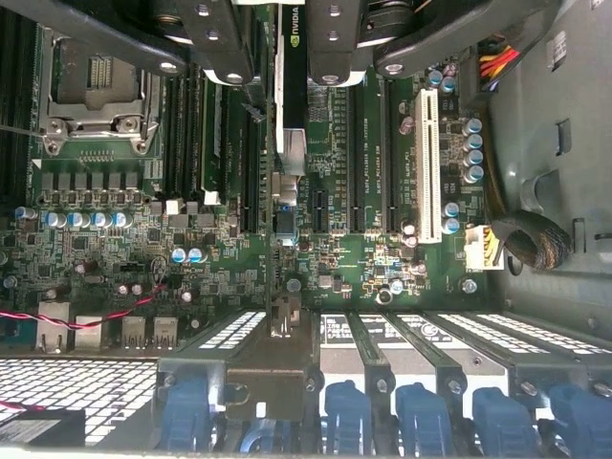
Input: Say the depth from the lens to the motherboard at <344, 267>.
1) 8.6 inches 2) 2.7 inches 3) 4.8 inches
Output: 1
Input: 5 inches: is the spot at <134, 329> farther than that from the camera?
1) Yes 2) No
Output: 1
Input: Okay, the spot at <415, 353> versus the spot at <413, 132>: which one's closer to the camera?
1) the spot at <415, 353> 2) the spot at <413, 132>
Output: 1
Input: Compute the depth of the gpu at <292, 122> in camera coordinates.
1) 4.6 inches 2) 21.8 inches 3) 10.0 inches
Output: 1
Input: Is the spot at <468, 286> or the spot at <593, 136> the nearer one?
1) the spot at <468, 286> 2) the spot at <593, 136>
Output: 2
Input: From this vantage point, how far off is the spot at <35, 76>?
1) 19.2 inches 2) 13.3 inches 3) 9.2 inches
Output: 3
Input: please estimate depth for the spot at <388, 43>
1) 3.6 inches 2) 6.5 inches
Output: 1
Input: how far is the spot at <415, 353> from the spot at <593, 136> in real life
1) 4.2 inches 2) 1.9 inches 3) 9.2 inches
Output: 1
